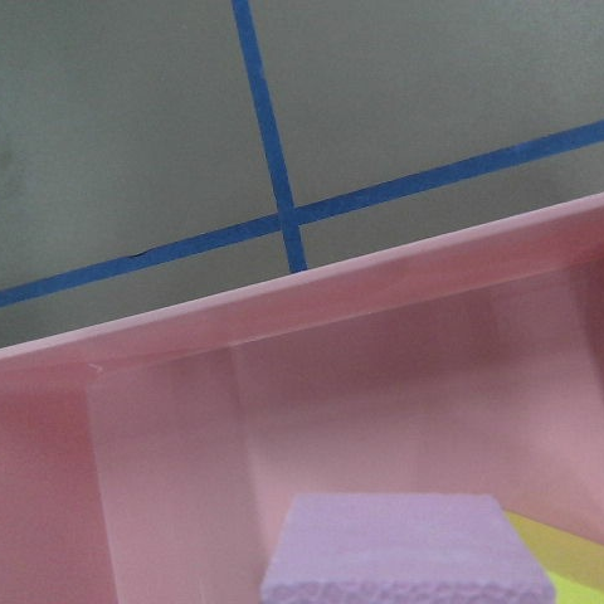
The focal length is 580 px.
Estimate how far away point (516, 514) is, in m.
0.277
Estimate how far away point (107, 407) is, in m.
0.338
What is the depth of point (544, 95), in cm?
28.8
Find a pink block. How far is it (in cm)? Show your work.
Position in the image: (400, 548)
Edge pixels: (277, 548), (526, 548)
Apparent size = 526 − 277 = 249 px
Physical size ≈ 5.3 cm
Distance = focal length × physical size ÷ apparent size = 580 × 5.3 ÷ 249 = 12.3 cm
